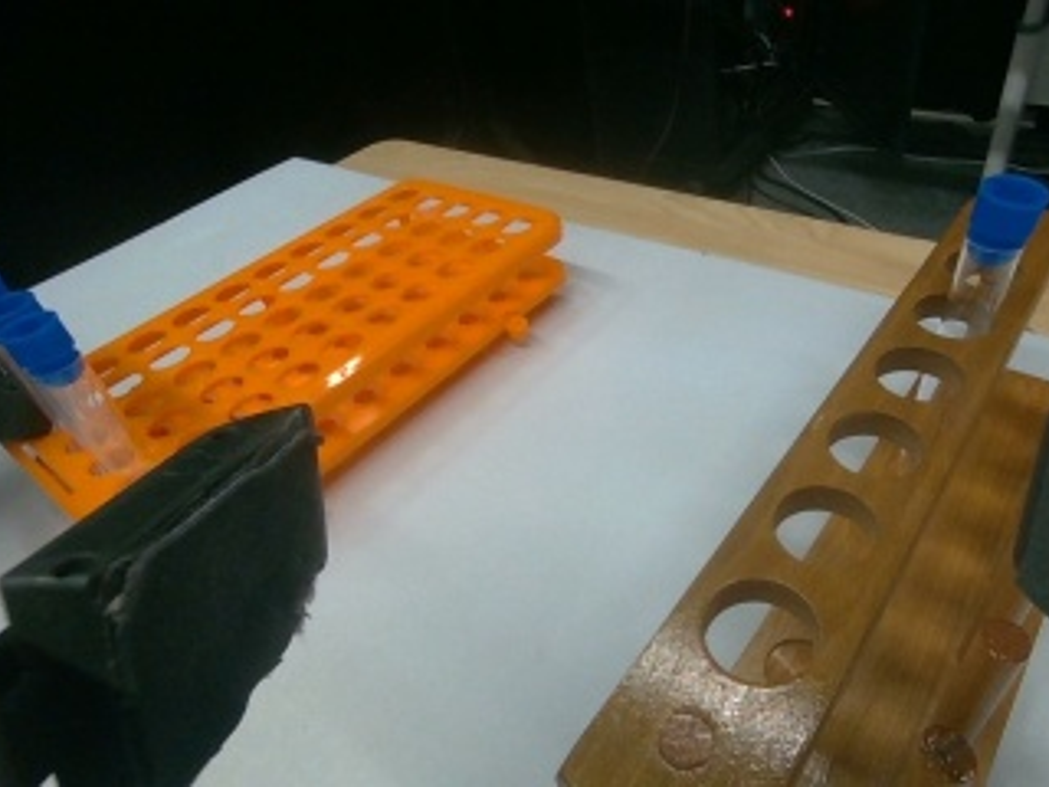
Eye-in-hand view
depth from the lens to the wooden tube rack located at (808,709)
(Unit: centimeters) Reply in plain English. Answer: The camera sees the wooden tube rack located at (808,709) at a depth of 12.8 centimeters.
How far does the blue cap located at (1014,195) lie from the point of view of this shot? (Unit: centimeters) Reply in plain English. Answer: The range from the camera to the blue cap located at (1014,195) is 17.7 centimeters.
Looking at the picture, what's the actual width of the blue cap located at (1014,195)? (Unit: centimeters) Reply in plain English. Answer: The blue cap located at (1014,195) measures 1.5 centimeters across.
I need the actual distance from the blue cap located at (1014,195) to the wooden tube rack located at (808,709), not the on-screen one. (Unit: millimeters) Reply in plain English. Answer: The distance from the blue cap located at (1014,195) to the wooden tube rack located at (808,709) is 135 millimeters.
